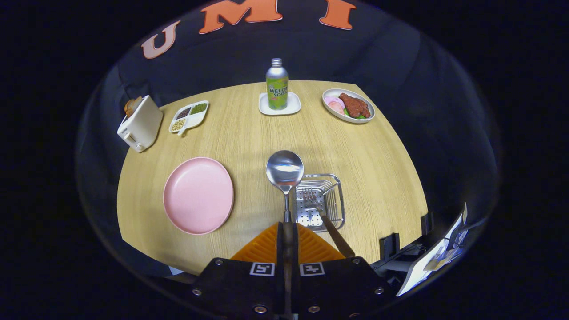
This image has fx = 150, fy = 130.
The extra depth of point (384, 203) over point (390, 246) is 2.8 inches.
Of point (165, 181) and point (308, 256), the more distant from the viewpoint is point (165, 181).
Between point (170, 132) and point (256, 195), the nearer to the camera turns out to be point (256, 195).
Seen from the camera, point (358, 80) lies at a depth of 24.4 inches.
